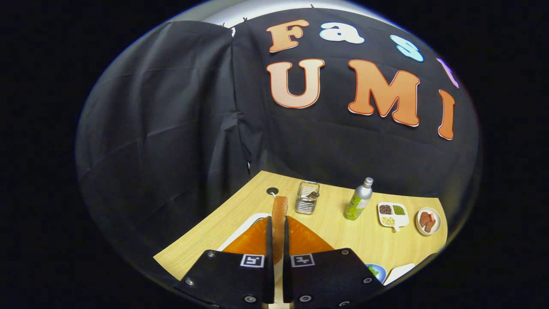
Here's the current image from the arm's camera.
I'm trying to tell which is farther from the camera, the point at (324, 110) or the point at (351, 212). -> Probably the point at (324, 110).
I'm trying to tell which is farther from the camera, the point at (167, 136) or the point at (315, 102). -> Probably the point at (315, 102).
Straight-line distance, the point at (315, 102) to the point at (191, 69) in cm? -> Roughly 66.9 centimeters in a straight line.
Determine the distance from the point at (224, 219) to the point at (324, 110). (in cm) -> It's about 69.6 centimeters.
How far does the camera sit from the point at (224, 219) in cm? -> Depth: 45.5 centimeters.
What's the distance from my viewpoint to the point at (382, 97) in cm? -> Estimated at 41.9 centimeters.
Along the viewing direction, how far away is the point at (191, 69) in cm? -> Somewhere near 45.0 centimeters.
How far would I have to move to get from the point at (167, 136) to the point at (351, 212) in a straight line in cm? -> 82.9 centimeters or so.
